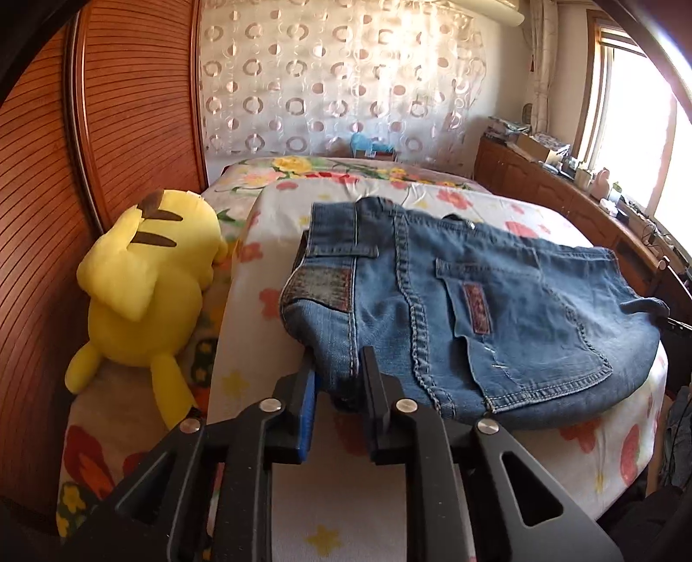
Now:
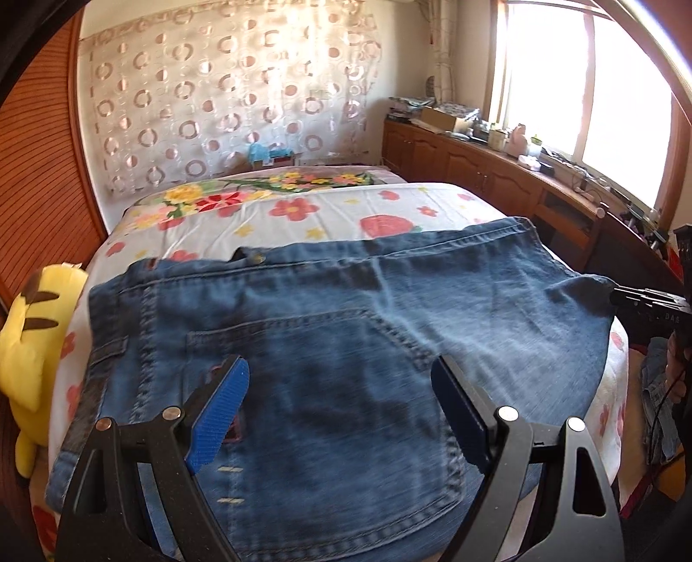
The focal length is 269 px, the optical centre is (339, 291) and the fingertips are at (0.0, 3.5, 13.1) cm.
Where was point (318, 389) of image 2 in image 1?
[526, 314]
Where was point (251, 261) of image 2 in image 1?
[467, 225]
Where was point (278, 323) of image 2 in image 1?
[498, 269]
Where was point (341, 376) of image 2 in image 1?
[536, 309]
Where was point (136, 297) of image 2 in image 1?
[383, 220]
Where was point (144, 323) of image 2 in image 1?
[399, 241]
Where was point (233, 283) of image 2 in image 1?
[457, 236]
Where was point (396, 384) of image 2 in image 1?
[561, 322]
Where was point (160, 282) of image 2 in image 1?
[405, 217]
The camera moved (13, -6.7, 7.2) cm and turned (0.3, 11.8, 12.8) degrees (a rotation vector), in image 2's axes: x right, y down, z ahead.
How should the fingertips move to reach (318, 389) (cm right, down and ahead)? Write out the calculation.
Match in image 1: (526, 314)
Lens distortion: too large to triangulate
Depth by eye ~ 14.3 cm
Right of the camera ~ -1.2 cm
Down from the camera ~ 5.5 cm
From the fingertips = (right, down, depth) - fingertips = (-1.2, 5.5, 14.3) - (0.0, 3.5, 13.1) = (-1.2, 2.0, 1.2) cm
Between the fingers? no
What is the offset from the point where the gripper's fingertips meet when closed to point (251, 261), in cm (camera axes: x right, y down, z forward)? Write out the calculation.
Match in image 1: (467, 225)
Lens distortion: too large to triangulate
Depth by eye ~ 20.5 cm
Right of the camera ~ -7.1 cm
Down from the camera ~ -2.4 cm
From the fingertips = (right, down, depth) - fingertips = (-7.1, -2.4, 20.5) - (0.0, 3.5, 13.1) = (-7.1, -5.9, 7.4) cm
Between the fingers? no
